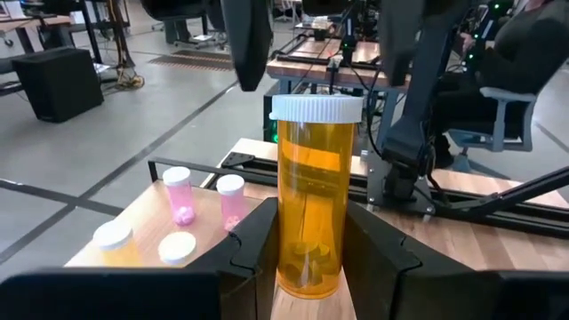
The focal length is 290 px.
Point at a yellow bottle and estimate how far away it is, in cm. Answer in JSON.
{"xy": [316, 118], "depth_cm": 8.0}
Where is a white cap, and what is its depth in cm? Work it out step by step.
Location: (297, 108)
Edge pixels: (272, 107), (361, 110)
Span in the image = sqrt((361 - 272)**2 + (110 - 107)**2) = 89 px
Real span ~ 2.6 cm
Distance = focal length * real span / span in the image = 290 * 2.6 / 89 = 8.5 cm
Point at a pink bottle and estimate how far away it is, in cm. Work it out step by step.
Location: (176, 174)
Edge pixels: (168, 197), (191, 195)
Span in the image = sqrt((191 - 168)**2 + (197 - 195)**2) = 23 px
Real span ~ 2.3 cm
Distance = focal length * real span / span in the image = 290 * 2.3 / 23 = 29.0 cm
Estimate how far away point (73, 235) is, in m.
1.598
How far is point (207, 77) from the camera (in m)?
4.090
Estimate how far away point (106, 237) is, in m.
0.219
